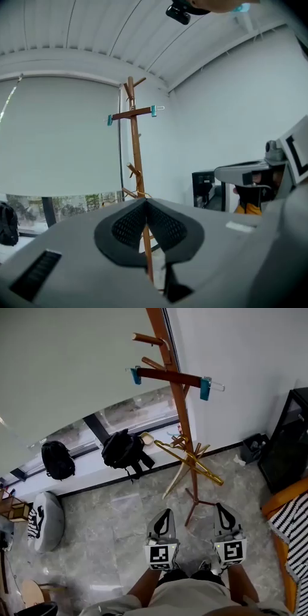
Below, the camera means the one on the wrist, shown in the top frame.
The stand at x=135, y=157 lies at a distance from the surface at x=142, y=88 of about 1489 mm.
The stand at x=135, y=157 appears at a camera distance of 386 mm.
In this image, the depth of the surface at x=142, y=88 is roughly 1348 mm.
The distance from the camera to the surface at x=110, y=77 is 1096 mm.
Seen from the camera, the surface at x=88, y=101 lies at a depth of 926 mm.
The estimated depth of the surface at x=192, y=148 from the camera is 1457 mm.
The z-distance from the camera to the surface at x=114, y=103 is 1180 mm.
